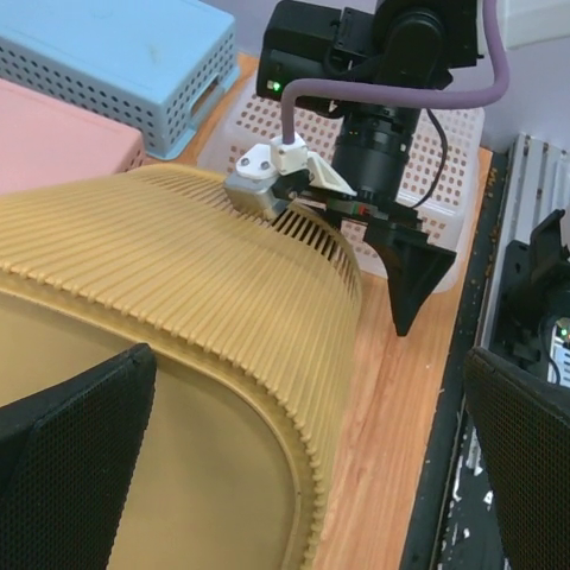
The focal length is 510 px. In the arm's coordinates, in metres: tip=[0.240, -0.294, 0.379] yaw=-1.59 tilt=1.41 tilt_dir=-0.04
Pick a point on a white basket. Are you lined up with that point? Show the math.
White basket: pixel (251, 125)
Going straight down, the gripper lands at: (246, 514)
Error right in the image ≈ -0.032 m
Error up in the image ≈ 0.370 m
Image right, in the arm's axes = (cos(yaw), sin(yaw)) = (cos(-1.59), sin(-1.59)) = (-0.019, -1.000)
Image up, in the arm's axes = (-sin(yaw), cos(yaw)) = (1.000, -0.019)
Move = error right * image right + error up * image up = -0.032 * (-0.019, -1.000) + 0.370 * (1.000, -0.019) = (0.371, 0.025) m
Goal = tip + move = (0.240, -0.294) + (0.371, 0.025) = (0.611, -0.269) m
Distance to move = sqrt(0.371^2 + 0.025^2) = 0.372 m
Lined up (within 0.02 m)? 0.372 >= 0.02, so no
